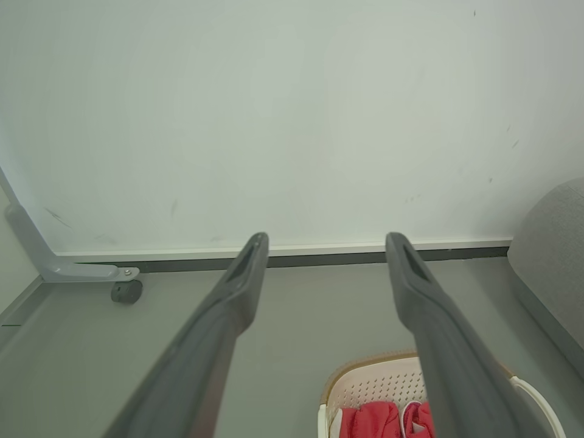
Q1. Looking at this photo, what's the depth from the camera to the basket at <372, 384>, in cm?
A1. Its depth is about 42.9cm.

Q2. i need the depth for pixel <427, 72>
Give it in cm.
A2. It's about 54.2cm away.

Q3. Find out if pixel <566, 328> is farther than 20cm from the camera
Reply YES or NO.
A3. YES

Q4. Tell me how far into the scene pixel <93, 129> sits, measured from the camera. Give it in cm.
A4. Estimated at 60.4cm.

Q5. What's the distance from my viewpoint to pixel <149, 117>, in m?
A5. Pixel <149, 117> sits about 0.593m away.

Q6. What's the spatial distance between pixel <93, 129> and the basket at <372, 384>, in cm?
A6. Estimated: 68.1cm.

